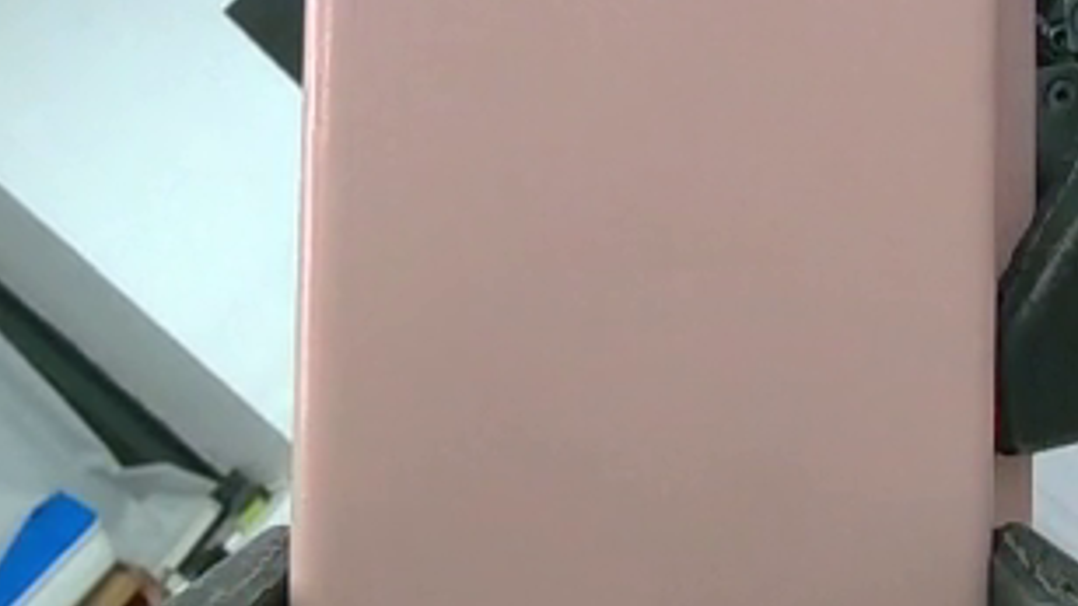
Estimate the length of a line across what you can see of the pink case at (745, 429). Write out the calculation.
True size ~ 6.5 cm
Opposite edges: (298, 422), (987, 433)
Size in pixels = sqrt((987 - 298)**2 + (433 - 422)**2) = 689 px
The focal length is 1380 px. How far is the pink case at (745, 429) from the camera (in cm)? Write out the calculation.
Depth = focal length * true size / size in pixels = 1380 * 6.5 / 689 = 13.0 cm
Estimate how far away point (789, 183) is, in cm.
12.9
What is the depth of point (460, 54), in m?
0.123
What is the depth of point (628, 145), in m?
0.126
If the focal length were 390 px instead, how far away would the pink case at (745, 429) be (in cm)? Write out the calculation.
Depth = focal length * true size / size in pixels = 390 * 6.5 / 689 = 3.7 cm
